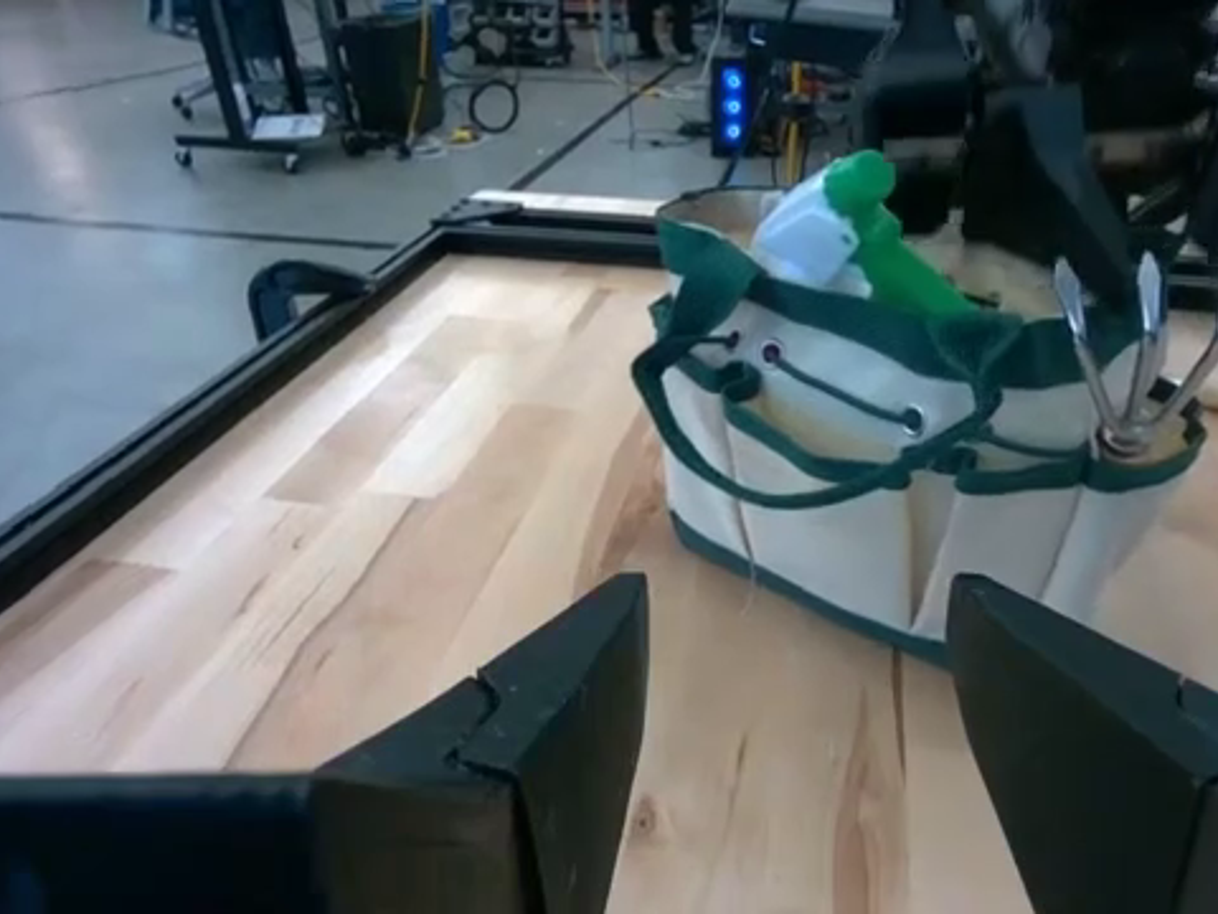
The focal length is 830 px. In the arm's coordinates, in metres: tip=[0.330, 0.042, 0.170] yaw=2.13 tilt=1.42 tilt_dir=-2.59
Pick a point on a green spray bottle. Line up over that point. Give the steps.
Green spray bottle: pixel (861, 217)
Where the gripper would land: below the image
Offset right in the image ≈ 0.027 m
Offset up in the image ≈ 0.151 m
Image right, in the arm's axes = (cos(yaw), sin(yaw)) = (cos(2.13), sin(2.13)) = (-0.531, 0.848)
Image up, in the arm's axes = (-sin(yaw), cos(yaw)) = (-0.848, -0.531)
Move = offset right × image right + offset up × image up = 0.027 × (-0.531, 0.848) + 0.151 × (-0.848, -0.531) = (-0.142, -0.057) m
New position = tip + move = (0.330, 0.042) + (-0.142, -0.057) = (0.188, -0.015) m
Distance to move = √((-0.142)² + (-0.057)²) = 0.153 m
Already lined up (within 0.02 m)? 0.153 ≥ 0.02, so no
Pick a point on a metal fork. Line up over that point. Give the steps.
Metal fork: pixel (1148, 344)
Where the gripper would land: below the image
Offset right in the image ≈ 0.110 m
Offset up in the image ≈ 0.135 m
Image right, in the arm's axes = (cos(yaw), sin(yaw)) = (cos(2.13), sin(2.13)) = (-0.531, 0.848)
Image up, in the arm's axes = (-sin(yaw), cos(yaw)) = (-0.848, -0.531)
Move = offset right × image right + offset up × image up = 0.110 × (-0.531, 0.848) + 0.135 × (-0.848, -0.531) = (-0.173, 0.022) m
New position = tip + move = (0.330, 0.042) + (-0.173, 0.022) = (0.157, 0.064) m
Distance to move = √((-0.173)² + 0.022²) = 0.174 m
Already lined up (within 0.02 m)? 0.174 ≥ 0.02, so no
